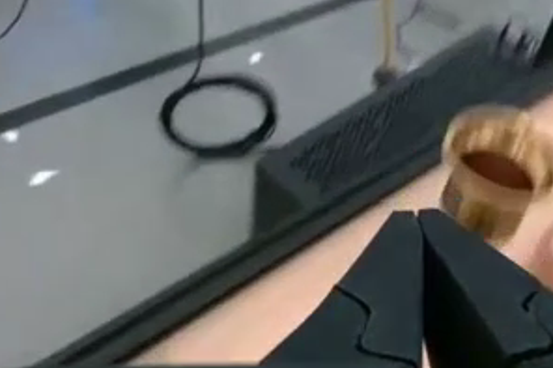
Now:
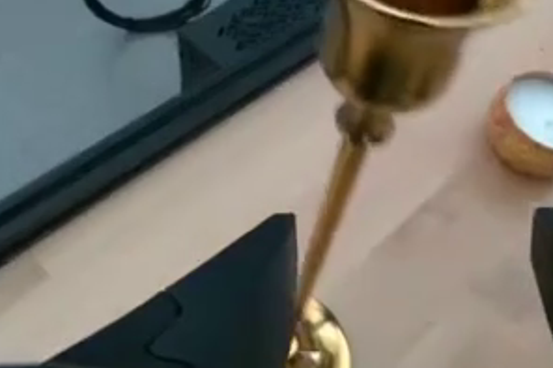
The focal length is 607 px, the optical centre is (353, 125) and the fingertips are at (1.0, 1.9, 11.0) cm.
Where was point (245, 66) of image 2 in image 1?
[327, 204]
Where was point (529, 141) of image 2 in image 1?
out of view
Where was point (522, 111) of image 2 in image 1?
out of view
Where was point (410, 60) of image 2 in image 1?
[491, 222]
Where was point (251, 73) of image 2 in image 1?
[331, 211]
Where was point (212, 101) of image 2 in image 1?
[296, 235]
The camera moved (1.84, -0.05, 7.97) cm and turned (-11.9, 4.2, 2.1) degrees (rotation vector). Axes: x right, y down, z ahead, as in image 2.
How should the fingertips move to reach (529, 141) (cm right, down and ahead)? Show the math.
Match in image 1: out of view, so can't triangulate
Depth ≈ 34.4 cm
Right of the camera = (x − centre x) × depth / focal length = (529 − 353) × 34.4 / 607 = 10.0 cm
Down from the camera = (y − centre y) × depth / focal length = (141 − 125) × 34.4 / 607 = 0.9 cm
Offset = (right, down, depth) − fingertips = (10.0, 0.9, 34.4) − (1.0, 1.9, 11.0) = (9.0, -1.0, 23.4) cm
Between the fingers? no
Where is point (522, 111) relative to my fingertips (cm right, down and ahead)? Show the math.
Match in image 1: out of view, so can't triangulate
Depth ≈ 35.3 cm
Right of the camera = (x − centre x) × depth / focal length = (522 − 353) × 35.3 / 607 = 9.8 cm
Down from the camera = (y − centre y) × depth / focal length = (111 − 125) × 35.3 / 607 = -0.8 cm
Offset = (right, down, depth) − fingertips = (9.8, -0.8, 35.3) − (1.0, 1.9, 11.0) = (8.8, -2.7, 24.3) cm
Between the fingers? no
